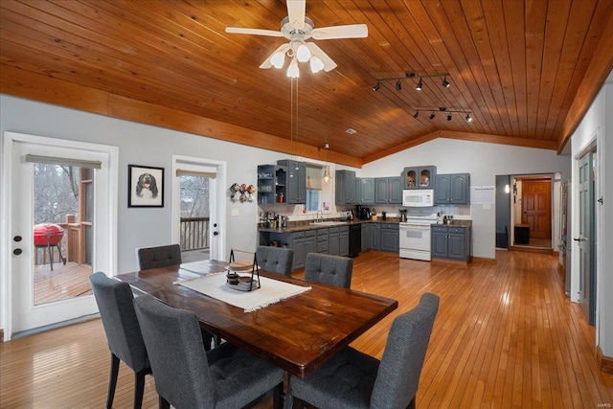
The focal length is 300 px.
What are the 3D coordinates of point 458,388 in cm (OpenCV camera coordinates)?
(116, 140, 228)

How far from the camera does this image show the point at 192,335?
4.29 feet

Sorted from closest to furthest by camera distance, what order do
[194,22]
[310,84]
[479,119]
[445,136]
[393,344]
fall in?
[393,344]
[194,22]
[310,84]
[479,119]
[445,136]

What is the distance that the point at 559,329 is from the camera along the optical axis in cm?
331

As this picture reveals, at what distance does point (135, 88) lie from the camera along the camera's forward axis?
348 cm

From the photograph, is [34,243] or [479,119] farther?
[479,119]

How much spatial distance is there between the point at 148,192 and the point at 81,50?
172 cm

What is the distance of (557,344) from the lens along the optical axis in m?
2.96

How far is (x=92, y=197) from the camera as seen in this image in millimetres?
3547

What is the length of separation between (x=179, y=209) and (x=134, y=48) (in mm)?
2183

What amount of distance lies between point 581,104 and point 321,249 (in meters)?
4.43

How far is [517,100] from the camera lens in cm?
414

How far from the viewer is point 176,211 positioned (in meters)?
4.27

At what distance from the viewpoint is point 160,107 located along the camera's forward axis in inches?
156

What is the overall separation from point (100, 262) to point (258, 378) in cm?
303

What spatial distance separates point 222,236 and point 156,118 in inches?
79.0

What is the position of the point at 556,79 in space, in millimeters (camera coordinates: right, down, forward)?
(2682, -1338, 3215)

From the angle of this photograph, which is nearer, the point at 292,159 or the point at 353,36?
the point at 353,36

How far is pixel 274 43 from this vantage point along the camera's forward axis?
3.07m

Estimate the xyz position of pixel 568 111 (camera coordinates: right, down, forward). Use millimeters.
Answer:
(3654, -1296, 4172)

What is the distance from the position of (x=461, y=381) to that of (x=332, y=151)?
5.73 m

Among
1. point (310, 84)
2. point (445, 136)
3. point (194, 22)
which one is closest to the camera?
point (194, 22)

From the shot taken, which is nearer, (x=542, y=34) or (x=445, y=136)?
(x=542, y=34)
